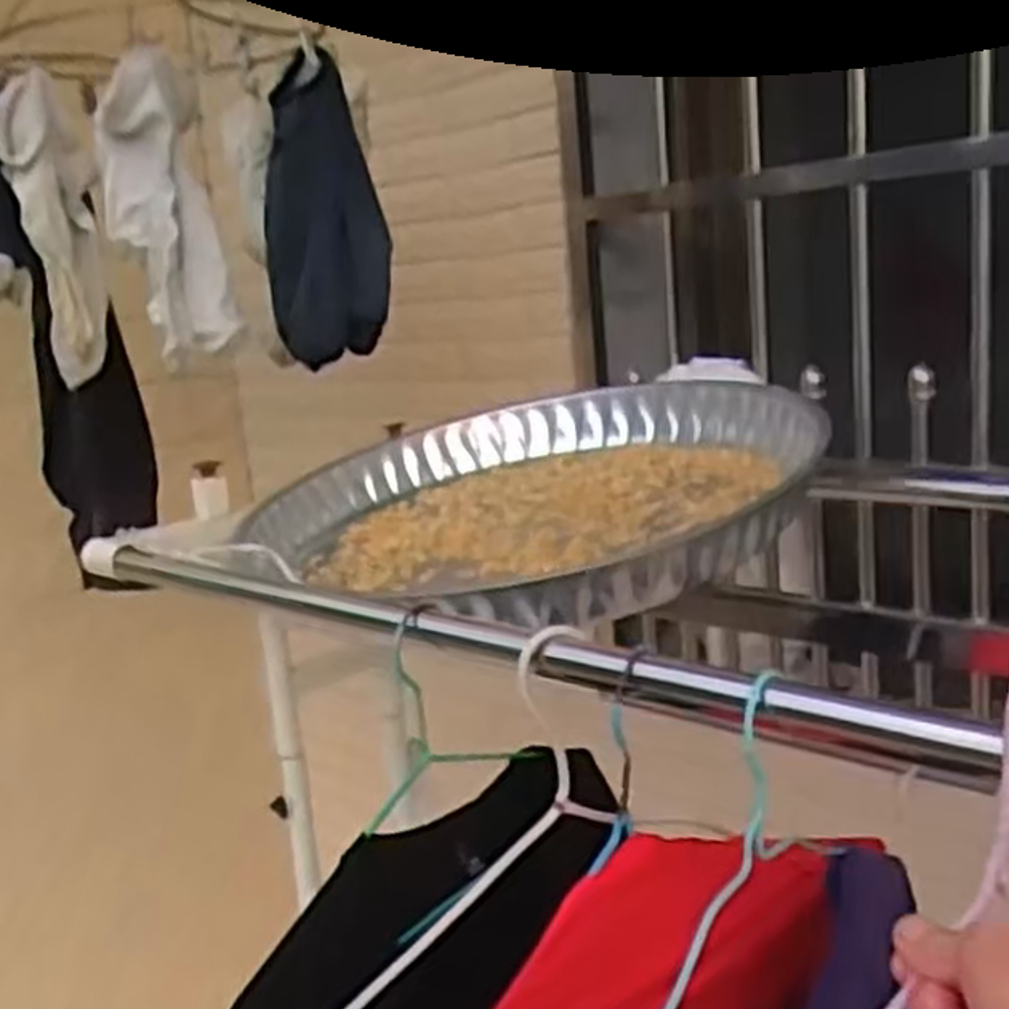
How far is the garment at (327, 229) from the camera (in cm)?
111.6
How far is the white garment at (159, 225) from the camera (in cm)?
104.4
